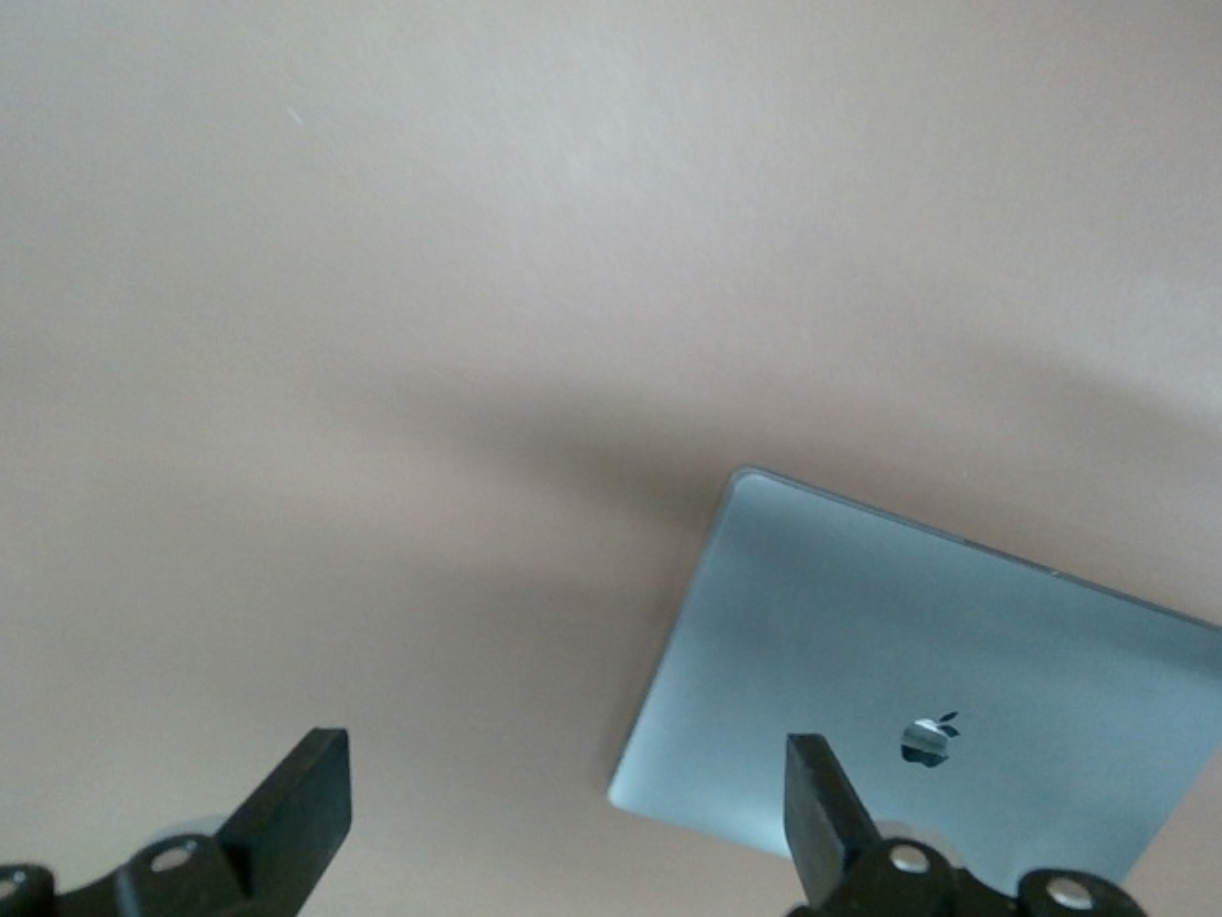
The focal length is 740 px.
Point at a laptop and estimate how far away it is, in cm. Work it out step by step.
Location: (917, 698)
Edge pixels: (673, 633), (1177, 805)
Apparent size = sqrt((1177 - 673)^2 + (805 - 633)^2) = 533 px
Actual size ≈ 30.6 cm
Depth = focal length * actual size / apparent size = 740 * 30.6 / 533 = 42.5 cm
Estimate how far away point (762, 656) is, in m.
0.40
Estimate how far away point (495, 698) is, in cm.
40.7
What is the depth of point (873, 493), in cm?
37.7
